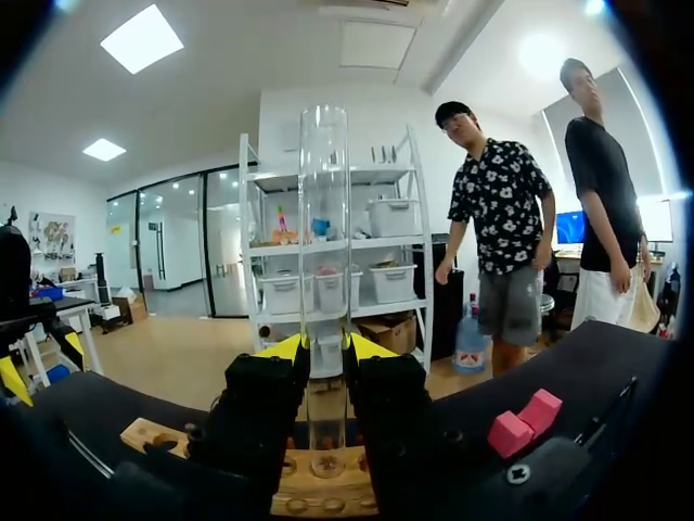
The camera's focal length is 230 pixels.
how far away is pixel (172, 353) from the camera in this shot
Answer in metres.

about 1.806 metres

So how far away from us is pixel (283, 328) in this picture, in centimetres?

about 158.5 centimetres

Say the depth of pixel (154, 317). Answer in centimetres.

about 286.0 centimetres

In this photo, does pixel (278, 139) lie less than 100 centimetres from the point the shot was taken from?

no

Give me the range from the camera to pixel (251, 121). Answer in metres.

about 2.344 metres

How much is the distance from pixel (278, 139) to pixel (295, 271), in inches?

about 45.3 inches

